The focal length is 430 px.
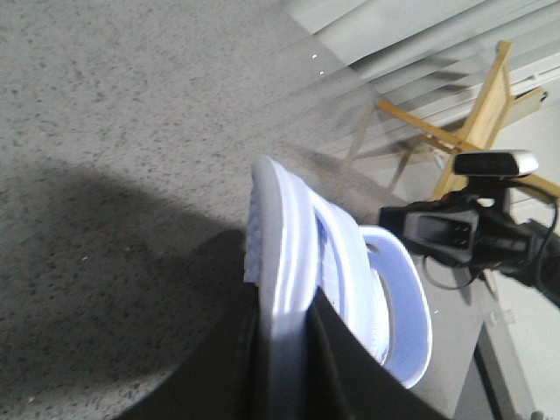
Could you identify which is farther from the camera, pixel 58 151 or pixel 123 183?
pixel 123 183

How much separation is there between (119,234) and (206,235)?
2.95 inches

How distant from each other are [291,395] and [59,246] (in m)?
0.156

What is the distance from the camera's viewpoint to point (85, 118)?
243 mm

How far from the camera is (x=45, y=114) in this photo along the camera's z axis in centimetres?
22.2

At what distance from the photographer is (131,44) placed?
0.975 ft

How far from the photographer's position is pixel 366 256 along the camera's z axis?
0.530 ft

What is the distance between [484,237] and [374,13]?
1.474 feet

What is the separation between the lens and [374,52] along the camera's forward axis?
2.688 feet

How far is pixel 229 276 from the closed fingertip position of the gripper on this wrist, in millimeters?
200

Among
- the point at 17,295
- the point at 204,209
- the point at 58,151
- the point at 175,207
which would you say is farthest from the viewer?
the point at 204,209

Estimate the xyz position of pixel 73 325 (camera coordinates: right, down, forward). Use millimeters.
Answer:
(-95, 61, 199)

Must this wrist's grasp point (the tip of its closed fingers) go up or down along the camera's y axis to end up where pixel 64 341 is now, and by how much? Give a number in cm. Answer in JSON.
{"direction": "down", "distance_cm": 3.3}

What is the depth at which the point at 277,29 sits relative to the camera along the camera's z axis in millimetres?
560

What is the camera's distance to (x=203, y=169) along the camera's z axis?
0.325 metres

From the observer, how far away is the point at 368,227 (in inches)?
9.95

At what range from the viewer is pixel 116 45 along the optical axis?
28.5 cm

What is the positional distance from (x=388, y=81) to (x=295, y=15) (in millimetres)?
427

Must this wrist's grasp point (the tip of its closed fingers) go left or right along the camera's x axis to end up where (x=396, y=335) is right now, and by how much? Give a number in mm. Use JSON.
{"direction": "right", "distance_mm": 71}

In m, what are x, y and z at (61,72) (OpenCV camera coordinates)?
(-0.120, -0.066, 0.239)

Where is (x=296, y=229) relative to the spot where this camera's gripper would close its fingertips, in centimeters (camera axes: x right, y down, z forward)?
(0.5, -2.3, 0.2)

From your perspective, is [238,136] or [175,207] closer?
[175,207]

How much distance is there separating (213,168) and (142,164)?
74mm

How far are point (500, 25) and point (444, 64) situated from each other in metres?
0.136

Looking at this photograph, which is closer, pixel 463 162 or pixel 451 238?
pixel 451 238

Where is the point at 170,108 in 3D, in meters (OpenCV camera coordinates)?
(-0.080, -0.061, 0.312)

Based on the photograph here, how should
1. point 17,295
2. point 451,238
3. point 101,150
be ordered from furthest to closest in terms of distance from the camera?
point 451,238 > point 101,150 > point 17,295
